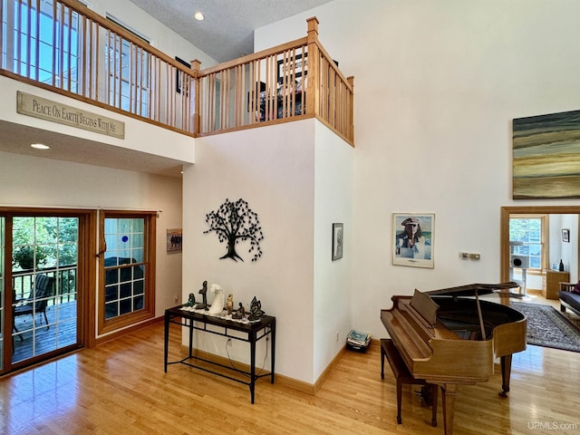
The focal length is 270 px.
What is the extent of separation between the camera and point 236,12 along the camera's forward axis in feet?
16.2

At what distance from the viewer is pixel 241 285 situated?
3471mm

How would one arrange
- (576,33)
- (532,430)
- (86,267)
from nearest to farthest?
1. (532,430)
2. (576,33)
3. (86,267)

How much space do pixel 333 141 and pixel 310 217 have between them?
1.16 meters

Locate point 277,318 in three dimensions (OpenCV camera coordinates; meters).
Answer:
(-0.14, 1.19, 3.22)

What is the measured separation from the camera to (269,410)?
2746mm

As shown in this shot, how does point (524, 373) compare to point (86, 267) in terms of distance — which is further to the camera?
point (86, 267)

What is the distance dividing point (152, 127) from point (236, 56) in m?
4.20

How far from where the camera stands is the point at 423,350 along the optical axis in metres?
2.27

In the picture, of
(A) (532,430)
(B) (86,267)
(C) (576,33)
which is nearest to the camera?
(A) (532,430)

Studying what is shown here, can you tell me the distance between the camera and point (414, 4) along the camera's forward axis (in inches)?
158

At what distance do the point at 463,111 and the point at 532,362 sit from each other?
11.5ft

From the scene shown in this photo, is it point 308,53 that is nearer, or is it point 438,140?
point 308,53

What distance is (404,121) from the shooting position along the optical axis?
4035 mm

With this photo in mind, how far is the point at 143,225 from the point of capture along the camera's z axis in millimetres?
4973

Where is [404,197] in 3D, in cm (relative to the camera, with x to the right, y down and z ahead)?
(169, -30, 402)

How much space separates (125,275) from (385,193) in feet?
14.8

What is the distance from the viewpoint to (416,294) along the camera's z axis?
304cm

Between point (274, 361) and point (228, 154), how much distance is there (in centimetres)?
262

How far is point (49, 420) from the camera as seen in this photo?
2.59 m

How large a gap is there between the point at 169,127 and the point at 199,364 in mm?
3149

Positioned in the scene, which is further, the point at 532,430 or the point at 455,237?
the point at 455,237

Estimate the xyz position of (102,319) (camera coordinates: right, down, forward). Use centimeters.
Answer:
(-290, 158, 424)
